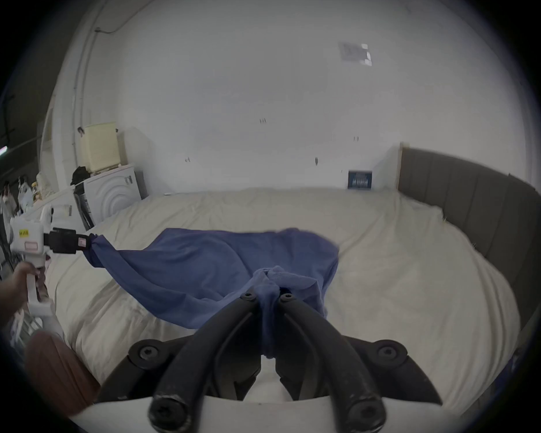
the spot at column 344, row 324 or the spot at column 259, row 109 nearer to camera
spot at column 344, row 324

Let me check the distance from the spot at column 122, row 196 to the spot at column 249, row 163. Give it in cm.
115.2

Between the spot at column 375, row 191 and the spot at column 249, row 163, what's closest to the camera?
spot at column 375, row 191

